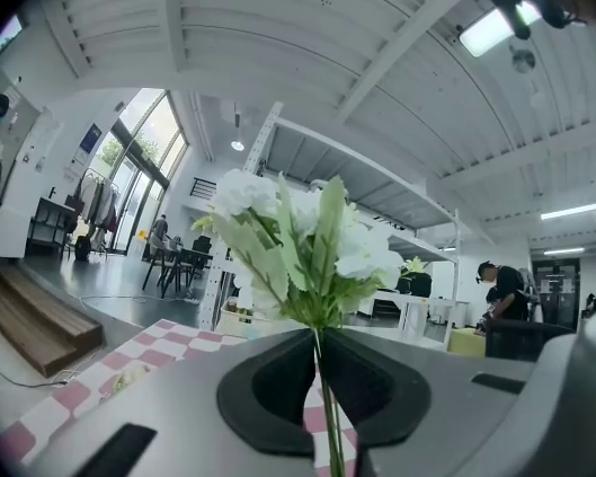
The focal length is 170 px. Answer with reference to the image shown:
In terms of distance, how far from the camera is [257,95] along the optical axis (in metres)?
1.508

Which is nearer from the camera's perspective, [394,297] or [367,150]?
[394,297]

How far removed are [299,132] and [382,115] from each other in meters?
1.366

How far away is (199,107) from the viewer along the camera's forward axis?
3.829 m

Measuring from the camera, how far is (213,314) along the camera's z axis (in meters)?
0.676

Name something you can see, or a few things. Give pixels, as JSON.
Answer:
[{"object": "blooms", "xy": [296, 236]}, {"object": "stems", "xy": [330, 438]}]

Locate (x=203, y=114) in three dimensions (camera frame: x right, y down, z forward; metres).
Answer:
(-2.816, -3.600, 4.084)

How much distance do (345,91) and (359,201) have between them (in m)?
1.184

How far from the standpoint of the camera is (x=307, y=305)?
0.107 meters

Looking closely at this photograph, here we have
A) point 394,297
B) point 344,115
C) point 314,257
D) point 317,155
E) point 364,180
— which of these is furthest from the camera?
point 344,115

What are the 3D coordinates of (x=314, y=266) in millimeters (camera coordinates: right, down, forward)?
(11, 18, 106)

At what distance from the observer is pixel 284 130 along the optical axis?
95.6 cm

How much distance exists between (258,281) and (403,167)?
261.0cm

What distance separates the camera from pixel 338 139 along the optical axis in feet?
6.175

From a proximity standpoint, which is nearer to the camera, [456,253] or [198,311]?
[456,253]

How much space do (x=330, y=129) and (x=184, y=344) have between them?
2235 millimetres

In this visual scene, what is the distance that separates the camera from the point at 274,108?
88.5 centimetres

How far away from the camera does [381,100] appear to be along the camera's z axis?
1.377 meters
